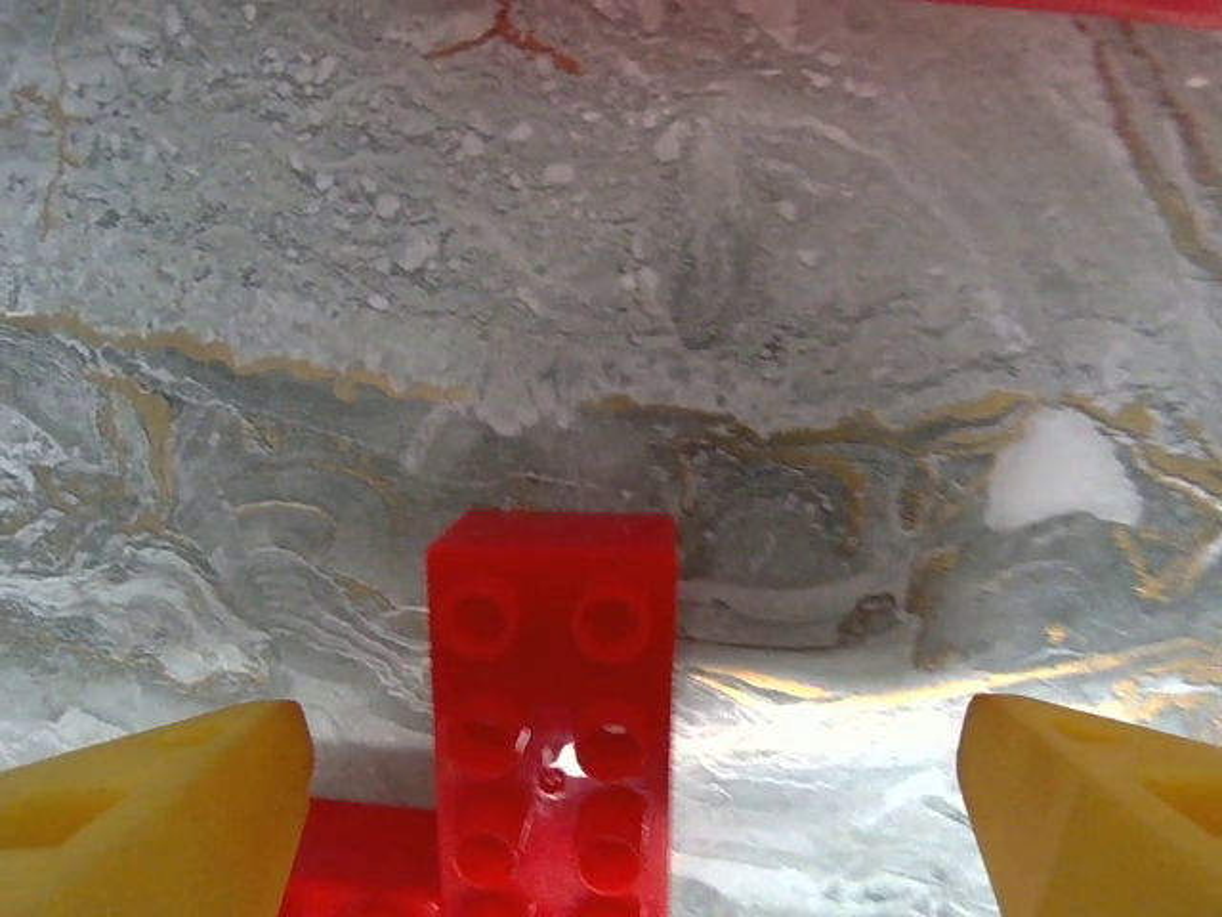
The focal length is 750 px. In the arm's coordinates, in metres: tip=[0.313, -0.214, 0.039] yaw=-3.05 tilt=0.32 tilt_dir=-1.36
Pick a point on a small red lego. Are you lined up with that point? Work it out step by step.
Small red lego: pixel (554, 602)
Spot straight below the gripper: (631, 727)
Offset right in the picture ≈ -0.009 m
Offset up in the picture ≈ 0.017 m
Picture right, in the arm's axes = (cos(yaw), sin(yaw)) = (cos(-3.05), sin(-3.05)) = (-0.996, -0.091)
Picture up, in the arm's axes = (-sin(yaw), cos(yaw)) = (0.091, -0.996)
Move = offset right × picture right + offset up × picture up = -0.009 × (-0.996, -0.091) + 0.017 × (0.091, -0.996) = (0.011, -0.016) m
Goal = tip + move = (0.313, -0.214) + (0.011, -0.016) = (0.324, -0.230) m
Length of the move = √(0.011² + (-0.016)²) = 0.019 m
Lined up (within 0.02 m)? 0.019 < 0.02, so yes
